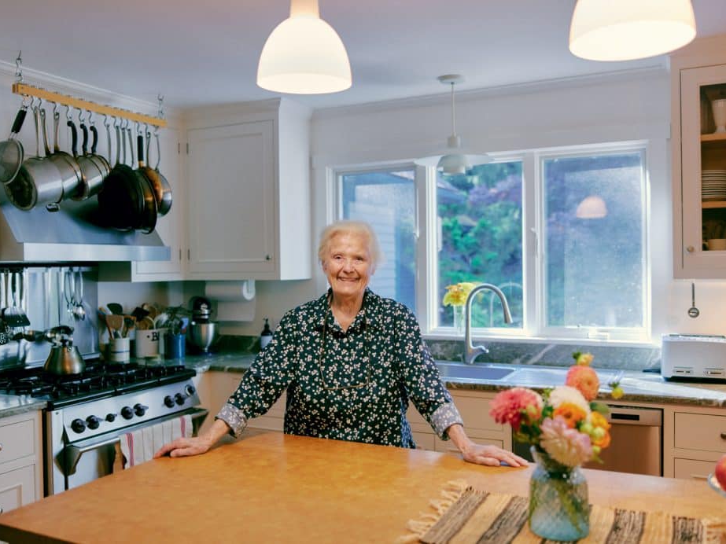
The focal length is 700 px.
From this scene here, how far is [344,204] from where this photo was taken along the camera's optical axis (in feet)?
13.7

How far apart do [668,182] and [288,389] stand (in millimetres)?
2159

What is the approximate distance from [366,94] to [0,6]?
183 cm

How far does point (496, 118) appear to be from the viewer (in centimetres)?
369

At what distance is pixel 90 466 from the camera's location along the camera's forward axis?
9.61 ft

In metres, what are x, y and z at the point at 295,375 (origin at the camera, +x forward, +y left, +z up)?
(2.19, 0.21, -0.33)

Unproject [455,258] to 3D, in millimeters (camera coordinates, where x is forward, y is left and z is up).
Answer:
(3915, -516, 77)

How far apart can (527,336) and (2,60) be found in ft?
9.31

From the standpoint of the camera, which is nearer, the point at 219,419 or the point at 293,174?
the point at 219,419

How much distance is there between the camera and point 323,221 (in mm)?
4129

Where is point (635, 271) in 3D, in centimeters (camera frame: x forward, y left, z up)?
(348, -135, 0)

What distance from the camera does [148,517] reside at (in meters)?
1.49

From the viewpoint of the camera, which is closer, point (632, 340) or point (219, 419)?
point (219, 419)

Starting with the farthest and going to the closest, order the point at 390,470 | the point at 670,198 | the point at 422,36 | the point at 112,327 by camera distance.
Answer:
1. the point at 112,327
2. the point at 670,198
3. the point at 422,36
4. the point at 390,470

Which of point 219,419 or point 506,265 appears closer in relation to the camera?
point 219,419

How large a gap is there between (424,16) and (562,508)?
1.85m

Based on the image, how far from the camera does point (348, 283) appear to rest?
222cm

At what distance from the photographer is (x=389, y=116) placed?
394 cm

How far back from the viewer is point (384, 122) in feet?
13.0

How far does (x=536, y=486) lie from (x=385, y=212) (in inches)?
112

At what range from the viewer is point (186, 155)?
410 cm

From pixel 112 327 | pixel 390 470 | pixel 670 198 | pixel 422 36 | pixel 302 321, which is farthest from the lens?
pixel 112 327

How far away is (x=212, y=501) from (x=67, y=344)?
2.10m
